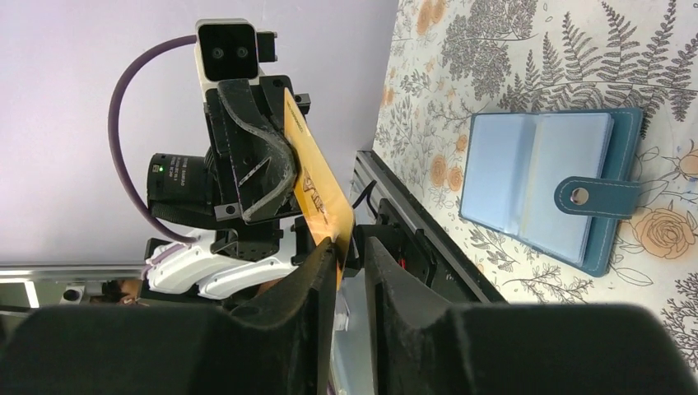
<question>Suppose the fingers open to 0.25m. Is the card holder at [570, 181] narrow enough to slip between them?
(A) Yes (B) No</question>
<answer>A</answer>
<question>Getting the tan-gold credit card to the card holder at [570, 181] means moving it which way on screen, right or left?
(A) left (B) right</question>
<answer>B</answer>
